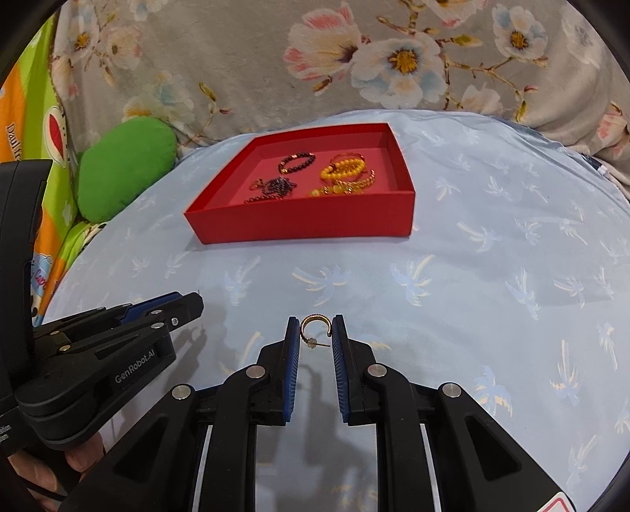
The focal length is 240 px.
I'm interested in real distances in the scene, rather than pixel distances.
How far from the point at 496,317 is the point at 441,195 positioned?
0.169m

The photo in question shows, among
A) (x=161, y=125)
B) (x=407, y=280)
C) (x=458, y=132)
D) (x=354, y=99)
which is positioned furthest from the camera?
(x=161, y=125)

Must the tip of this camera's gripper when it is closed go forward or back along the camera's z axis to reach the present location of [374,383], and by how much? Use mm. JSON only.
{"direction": "back", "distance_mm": 58}

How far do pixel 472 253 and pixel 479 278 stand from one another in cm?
3.0

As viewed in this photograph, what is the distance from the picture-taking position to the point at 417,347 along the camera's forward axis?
0.154 meters

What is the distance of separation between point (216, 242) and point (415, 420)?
26.9cm

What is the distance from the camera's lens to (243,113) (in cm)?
52.2

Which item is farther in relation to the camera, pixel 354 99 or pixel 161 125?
pixel 161 125

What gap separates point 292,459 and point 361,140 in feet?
1.419

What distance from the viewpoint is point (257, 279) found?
225 millimetres

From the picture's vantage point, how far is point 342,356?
0.290 ft

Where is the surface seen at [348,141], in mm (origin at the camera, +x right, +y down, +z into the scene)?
(55, -213, 379)

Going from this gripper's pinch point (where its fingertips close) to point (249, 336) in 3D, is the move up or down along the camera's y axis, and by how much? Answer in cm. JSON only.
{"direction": "down", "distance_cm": 2.1}

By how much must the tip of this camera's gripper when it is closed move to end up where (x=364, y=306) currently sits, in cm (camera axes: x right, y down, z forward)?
(3.6, -0.5, 5.6)

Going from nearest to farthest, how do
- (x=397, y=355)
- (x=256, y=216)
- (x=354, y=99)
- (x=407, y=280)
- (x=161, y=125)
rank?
(x=397, y=355) → (x=407, y=280) → (x=256, y=216) → (x=354, y=99) → (x=161, y=125)

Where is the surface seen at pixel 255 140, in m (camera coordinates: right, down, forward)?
(-0.111, -0.229, 0.396)

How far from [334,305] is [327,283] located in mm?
24

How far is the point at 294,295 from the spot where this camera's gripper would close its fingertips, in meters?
0.079

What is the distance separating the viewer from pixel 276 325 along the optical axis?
18.9 centimetres

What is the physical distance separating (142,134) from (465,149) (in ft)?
2.541

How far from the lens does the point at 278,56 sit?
0.389 metres

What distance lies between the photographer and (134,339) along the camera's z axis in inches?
3.11

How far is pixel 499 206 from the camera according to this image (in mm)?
236

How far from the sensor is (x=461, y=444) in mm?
42

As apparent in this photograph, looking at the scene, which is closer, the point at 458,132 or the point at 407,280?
the point at 407,280

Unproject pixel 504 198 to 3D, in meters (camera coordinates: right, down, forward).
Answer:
(0.249, -0.089, 0.245)
